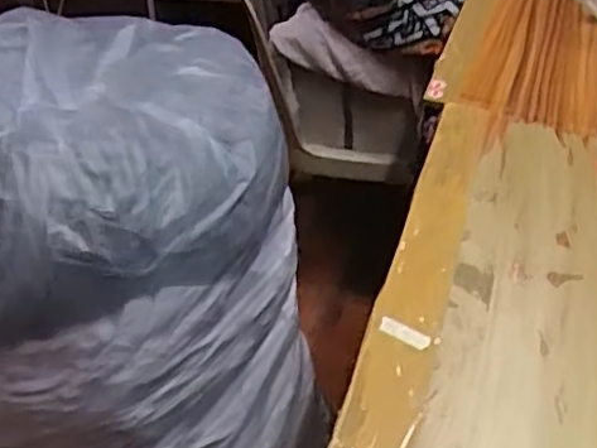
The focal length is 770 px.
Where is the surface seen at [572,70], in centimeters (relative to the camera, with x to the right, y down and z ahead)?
(28.4, -16.0, 77.1)

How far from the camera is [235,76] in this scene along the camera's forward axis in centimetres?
82.4

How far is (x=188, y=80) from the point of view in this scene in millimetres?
796

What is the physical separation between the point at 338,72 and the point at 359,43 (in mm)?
78

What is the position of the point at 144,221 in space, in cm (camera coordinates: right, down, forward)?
(-13.1, -0.3, 67.1)

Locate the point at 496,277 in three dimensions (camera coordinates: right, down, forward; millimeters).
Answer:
(142, 38, 541)

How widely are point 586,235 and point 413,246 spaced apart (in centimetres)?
13.9

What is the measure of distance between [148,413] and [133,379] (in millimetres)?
54

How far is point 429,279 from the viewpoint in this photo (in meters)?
0.53

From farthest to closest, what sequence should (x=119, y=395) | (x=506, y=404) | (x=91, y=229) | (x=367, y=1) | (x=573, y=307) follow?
(x=367, y=1)
(x=119, y=395)
(x=91, y=229)
(x=573, y=307)
(x=506, y=404)

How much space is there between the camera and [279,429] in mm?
1056

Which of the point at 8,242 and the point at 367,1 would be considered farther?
the point at 367,1

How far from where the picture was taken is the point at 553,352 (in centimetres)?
49.6

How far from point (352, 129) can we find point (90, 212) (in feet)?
2.62

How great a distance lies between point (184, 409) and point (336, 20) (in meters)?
0.73

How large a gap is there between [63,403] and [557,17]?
0.66 metres

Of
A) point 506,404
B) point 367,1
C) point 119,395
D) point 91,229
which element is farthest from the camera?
point 367,1

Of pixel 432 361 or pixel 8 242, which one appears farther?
pixel 8 242

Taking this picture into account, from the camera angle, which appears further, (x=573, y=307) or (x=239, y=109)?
(x=239, y=109)

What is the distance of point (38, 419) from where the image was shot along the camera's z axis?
29.43 inches

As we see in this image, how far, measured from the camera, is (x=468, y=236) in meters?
0.56

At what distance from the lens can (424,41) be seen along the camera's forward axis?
3.905ft

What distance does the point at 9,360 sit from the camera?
0.71 meters
